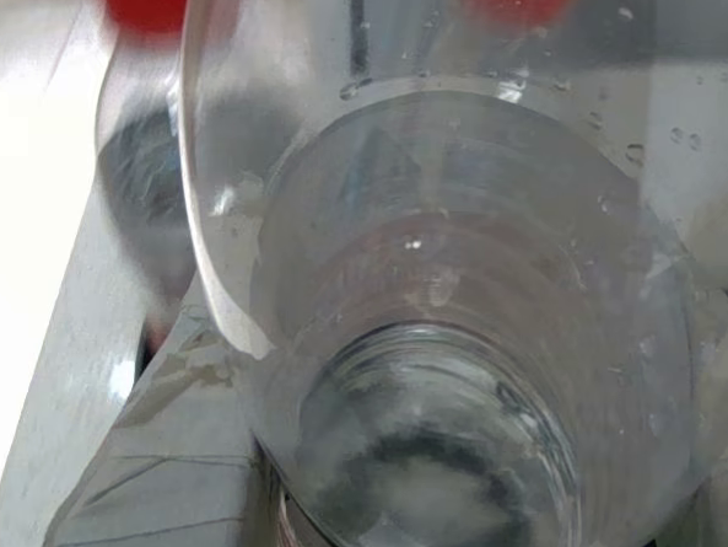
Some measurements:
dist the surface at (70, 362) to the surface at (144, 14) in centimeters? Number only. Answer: 22.9
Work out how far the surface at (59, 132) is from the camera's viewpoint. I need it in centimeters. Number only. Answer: 191.8
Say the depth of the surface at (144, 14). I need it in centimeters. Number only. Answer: 17.6
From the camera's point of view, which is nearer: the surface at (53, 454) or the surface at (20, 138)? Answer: surface at (53, 454)
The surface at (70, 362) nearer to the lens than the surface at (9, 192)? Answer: Yes
